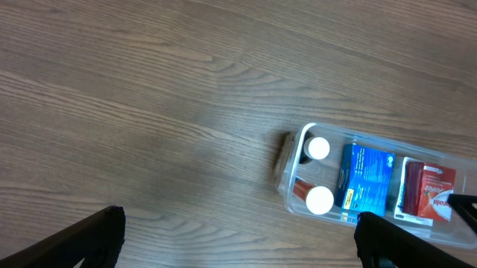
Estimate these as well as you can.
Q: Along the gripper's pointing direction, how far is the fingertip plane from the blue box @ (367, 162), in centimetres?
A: roughly 27.9 centimetres
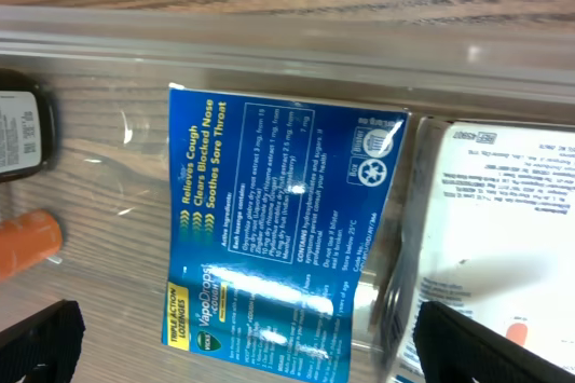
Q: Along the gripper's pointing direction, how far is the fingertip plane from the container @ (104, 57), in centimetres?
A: roughly 10.7 centimetres
